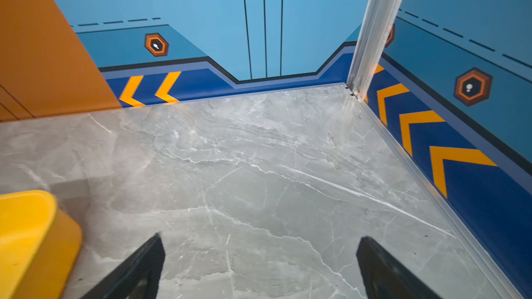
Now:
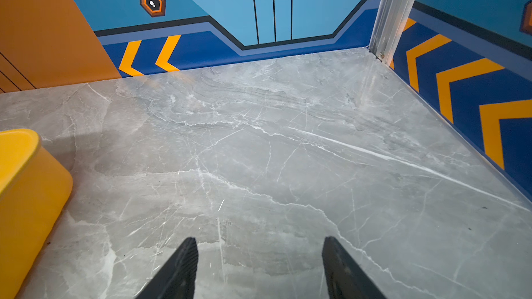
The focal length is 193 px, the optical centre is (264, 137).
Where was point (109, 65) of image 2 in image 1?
[111, 96]
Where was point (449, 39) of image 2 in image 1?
[407, 89]
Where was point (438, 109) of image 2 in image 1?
[401, 144]
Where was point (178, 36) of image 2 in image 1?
[178, 72]
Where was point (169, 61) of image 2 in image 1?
[169, 93]
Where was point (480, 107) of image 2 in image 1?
[430, 147]
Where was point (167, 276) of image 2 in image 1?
on the gripper
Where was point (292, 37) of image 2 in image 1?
[281, 74]
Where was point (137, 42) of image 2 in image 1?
[139, 76]
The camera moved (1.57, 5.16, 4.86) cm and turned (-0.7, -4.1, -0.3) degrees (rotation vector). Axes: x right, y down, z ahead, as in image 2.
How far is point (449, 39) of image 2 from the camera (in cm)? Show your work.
In image 1: (407, 89)
Lens distortion: small, but non-square pixels can throw off triangulation
Estimated depth ≈ 28.7 cm
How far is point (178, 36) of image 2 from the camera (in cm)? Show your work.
In image 1: (178, 72)
Lens distortion: small, but non-square pixels can throw off triangulation
Estimated depth ≈ 39.0 cm
